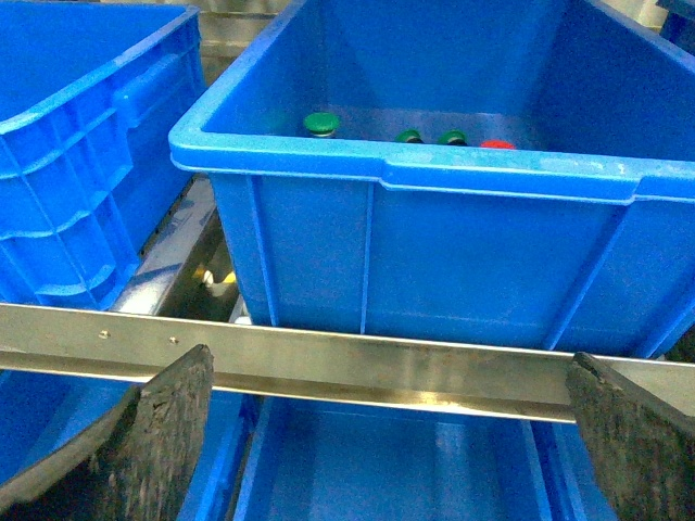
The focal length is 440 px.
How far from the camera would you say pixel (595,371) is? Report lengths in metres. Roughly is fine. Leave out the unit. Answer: 0.09
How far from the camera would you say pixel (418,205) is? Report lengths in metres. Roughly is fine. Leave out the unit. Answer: 0.24
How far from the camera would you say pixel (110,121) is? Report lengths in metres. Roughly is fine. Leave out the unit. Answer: 0.33
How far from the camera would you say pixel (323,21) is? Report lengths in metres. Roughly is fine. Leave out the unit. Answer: 0.57
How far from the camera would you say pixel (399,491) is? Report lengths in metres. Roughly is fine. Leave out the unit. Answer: 0.74
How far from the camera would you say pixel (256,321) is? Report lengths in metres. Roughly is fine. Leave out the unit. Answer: 0.33
